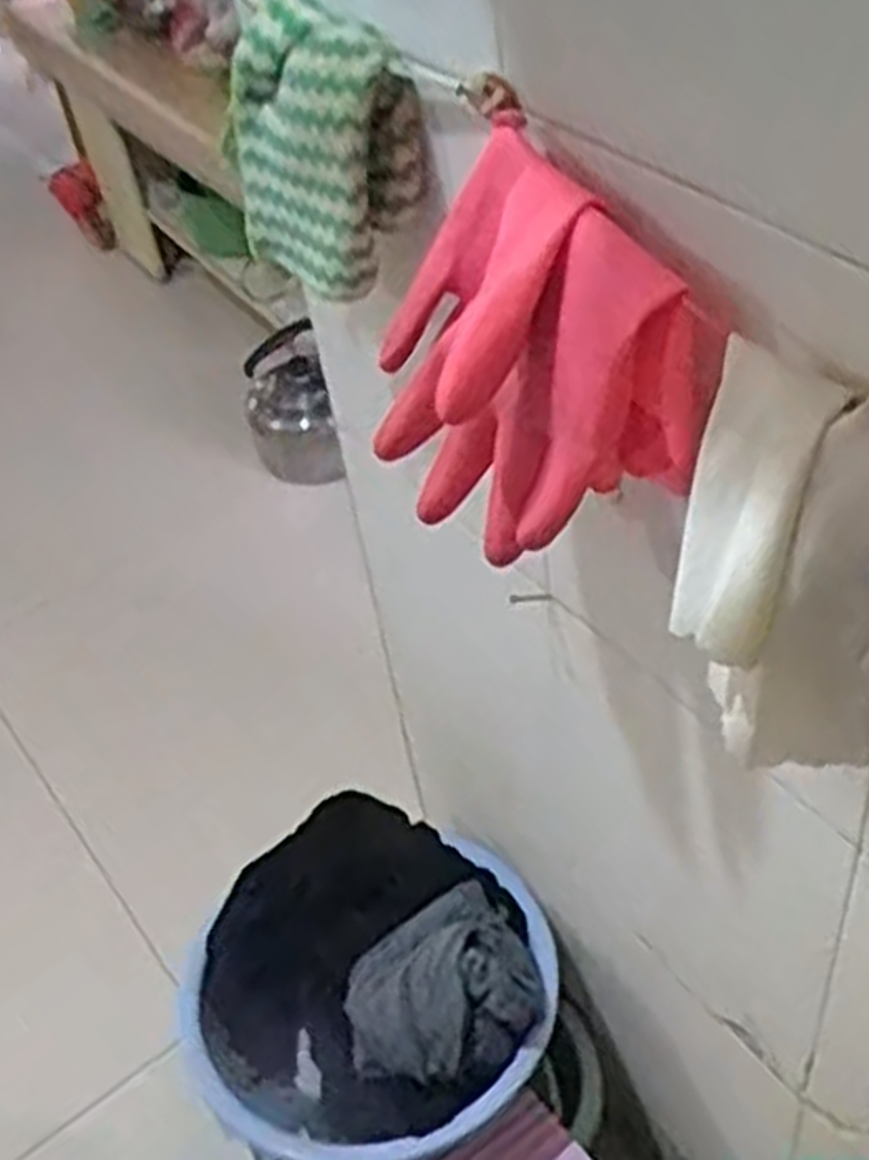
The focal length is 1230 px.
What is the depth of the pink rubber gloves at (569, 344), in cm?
55.5
